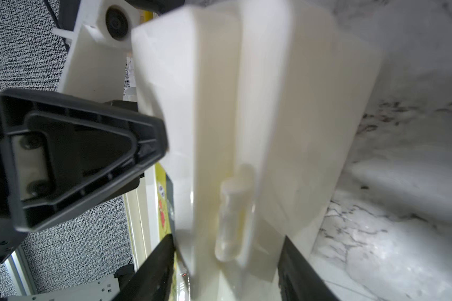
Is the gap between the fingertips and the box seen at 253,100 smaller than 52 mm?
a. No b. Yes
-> a. No
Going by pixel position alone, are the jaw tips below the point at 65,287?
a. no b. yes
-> a. no
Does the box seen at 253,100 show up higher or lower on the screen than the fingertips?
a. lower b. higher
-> b. higher
